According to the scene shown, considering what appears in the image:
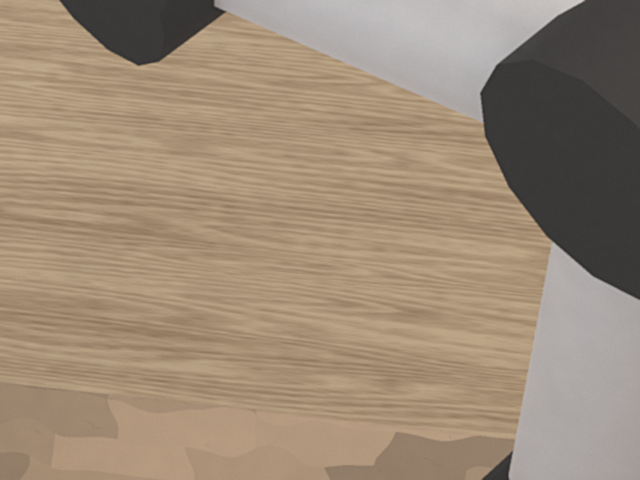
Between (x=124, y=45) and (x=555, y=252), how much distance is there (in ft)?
0.570

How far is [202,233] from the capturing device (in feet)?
6.342

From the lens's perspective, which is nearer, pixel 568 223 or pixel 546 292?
pixel 568 223

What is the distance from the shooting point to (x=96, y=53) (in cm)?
203.9

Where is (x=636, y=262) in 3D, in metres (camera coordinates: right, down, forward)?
(0.096, 0.007, 0.614)

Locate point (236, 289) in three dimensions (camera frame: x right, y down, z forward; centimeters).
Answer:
(-7.9, 4.7, 190.2)

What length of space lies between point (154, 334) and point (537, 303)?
360mm

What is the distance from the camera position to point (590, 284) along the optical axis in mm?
679

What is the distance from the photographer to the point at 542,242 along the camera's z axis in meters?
1.932

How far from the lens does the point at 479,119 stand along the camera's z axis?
65.3 centimetres

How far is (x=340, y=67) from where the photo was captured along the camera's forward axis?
2034 mm

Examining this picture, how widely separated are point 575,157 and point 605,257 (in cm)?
4.1

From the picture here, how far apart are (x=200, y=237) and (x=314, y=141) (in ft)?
0.509

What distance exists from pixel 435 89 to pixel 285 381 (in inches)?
47.89

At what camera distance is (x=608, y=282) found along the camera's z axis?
0.635 metres

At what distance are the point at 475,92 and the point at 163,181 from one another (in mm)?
1340

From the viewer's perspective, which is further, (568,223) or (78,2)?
(78,2)

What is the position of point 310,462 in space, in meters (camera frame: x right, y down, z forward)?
(-0.005, 0.120, 1.084)

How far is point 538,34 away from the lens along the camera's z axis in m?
0.607

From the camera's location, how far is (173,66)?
203.2 cm
